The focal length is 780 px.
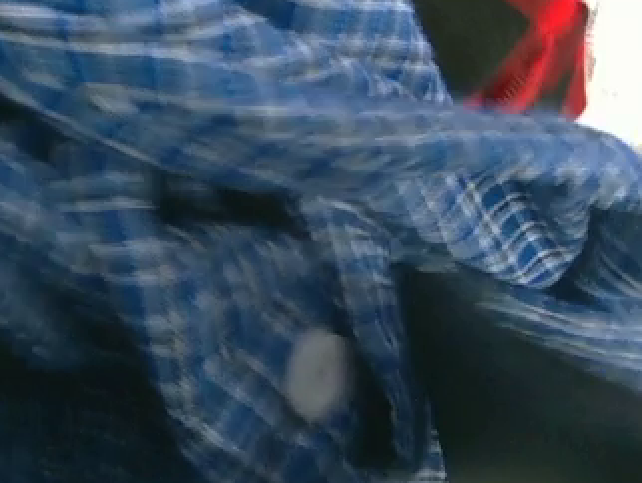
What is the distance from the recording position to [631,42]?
41.6cm

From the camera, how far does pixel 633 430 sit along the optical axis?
7.5 cm

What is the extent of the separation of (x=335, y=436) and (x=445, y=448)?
1.6 centimetres

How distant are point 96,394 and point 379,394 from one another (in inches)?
1.59

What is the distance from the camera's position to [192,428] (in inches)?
3.95

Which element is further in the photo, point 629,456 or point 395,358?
point 395,358

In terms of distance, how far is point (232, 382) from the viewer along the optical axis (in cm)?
10.3

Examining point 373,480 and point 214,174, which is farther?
point 373,480

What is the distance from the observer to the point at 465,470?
10.6cm

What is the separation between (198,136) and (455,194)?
0.122ft

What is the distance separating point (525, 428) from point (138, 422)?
4.9cm

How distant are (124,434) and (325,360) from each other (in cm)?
2.9

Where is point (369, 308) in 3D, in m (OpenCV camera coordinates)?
(0.007, 0.009, 0.111)

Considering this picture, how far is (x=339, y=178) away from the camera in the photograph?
0.320 feet

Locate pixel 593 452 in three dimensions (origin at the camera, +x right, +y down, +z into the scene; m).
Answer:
(0.023, 0.018, 0.071)

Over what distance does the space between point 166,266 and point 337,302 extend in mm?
26

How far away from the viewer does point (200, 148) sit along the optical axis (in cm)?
9.1

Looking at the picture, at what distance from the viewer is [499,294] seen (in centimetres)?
11.9

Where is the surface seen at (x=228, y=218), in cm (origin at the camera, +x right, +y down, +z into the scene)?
(-1.2, -0.3, 10.2)

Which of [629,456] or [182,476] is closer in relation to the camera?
[629,456]

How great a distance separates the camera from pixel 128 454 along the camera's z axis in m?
0.105

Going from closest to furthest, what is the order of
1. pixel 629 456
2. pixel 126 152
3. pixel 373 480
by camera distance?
pixel 629 456
pixel 126 152
pixel 373 480

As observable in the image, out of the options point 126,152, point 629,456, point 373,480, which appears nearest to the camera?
point 629,456
